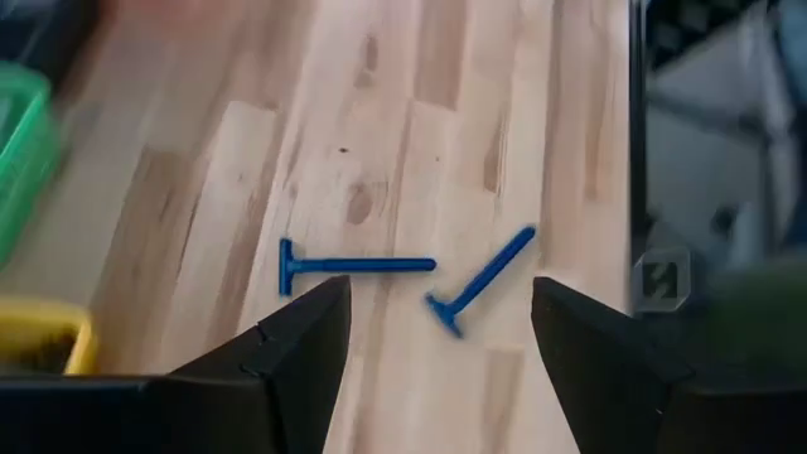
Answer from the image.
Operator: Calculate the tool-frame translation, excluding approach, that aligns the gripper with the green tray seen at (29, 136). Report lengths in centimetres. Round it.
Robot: 21 centimetres left / 3 centimetres up.
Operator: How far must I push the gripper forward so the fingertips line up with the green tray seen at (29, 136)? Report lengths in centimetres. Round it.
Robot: 12 centimetres.
